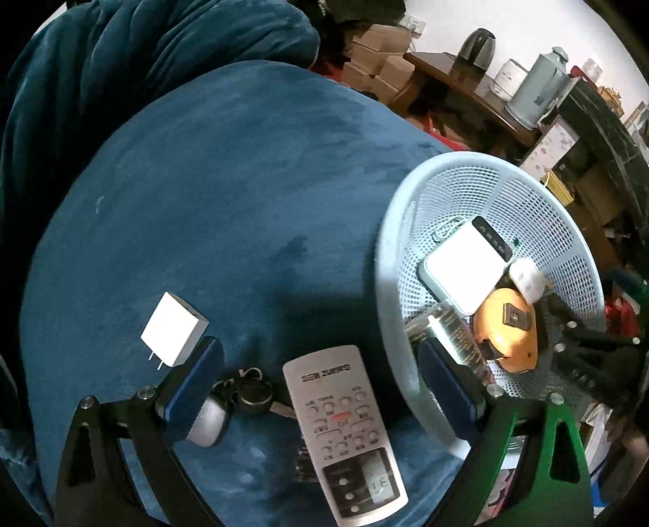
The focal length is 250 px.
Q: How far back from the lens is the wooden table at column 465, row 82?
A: 56.5 centimetres.
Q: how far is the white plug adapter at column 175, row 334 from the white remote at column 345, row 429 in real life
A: 13.8 centimetres.
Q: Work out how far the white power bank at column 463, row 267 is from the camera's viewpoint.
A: 18.3 centimetres.
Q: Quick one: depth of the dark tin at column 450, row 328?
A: 14.6 centimetres.
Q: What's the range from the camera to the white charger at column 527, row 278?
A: 17.5 centimetres.
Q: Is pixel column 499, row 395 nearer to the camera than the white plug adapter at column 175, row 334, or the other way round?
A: Pixel column 499, row 395.
